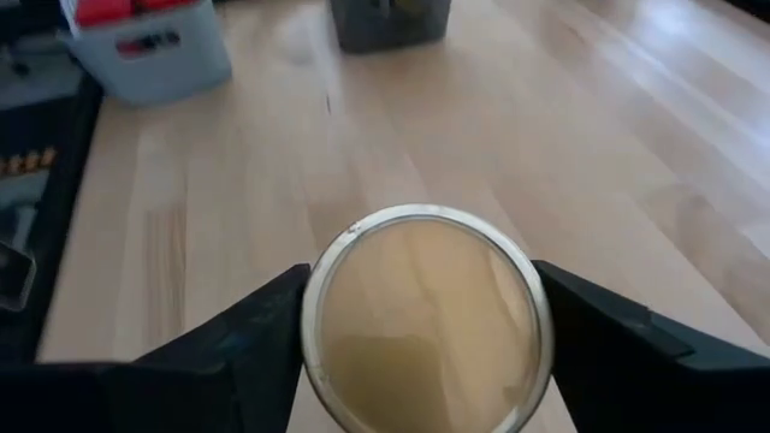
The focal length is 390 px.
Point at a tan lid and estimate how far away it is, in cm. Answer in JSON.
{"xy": [426, 319], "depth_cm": 8.9}
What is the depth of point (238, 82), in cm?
43.1
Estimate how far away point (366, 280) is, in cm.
9.2
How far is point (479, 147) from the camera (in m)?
0.339
